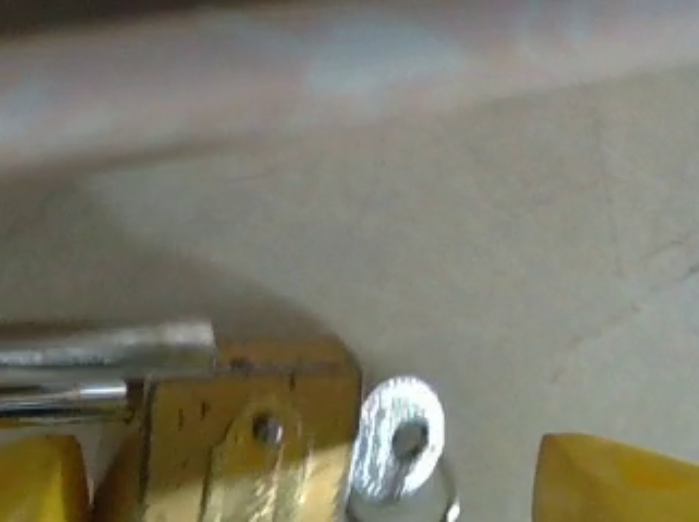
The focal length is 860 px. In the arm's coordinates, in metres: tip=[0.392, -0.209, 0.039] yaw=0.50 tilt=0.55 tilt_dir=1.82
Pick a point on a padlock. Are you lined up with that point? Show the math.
Padlock: at (227, 486)
Going straight down, the gripper lands at: (310, 482)
Offset right in the picture ≈ -0.009 m
Offset up in the picture ≈ 0.002 m
Picture right, in the arm's axes = (cos(yaw), sin(yaw)) = (cos(0.50), sin(0.50)) = (0.878, 0.479)
Picture up, in the arm's axes = (-sin(yaw), cos(yaw)) = (-0.479, 0.878)
Move = offset right · picture right + offset up · picture up = -0.009 · (0.878, 0.479) + 0.002 · (-0.479, 0.878) = (-0.009, -0.003) m
Goal = tip + move = (0.392, -0.209) + (-0.009, -0.003) = (0.383, -0.212) m
Length of the move = √((-0.009)² + (-0.003)²) = 0.009 m
Lined up (within 0.02 m)? 0.009 < 0.02, so yes
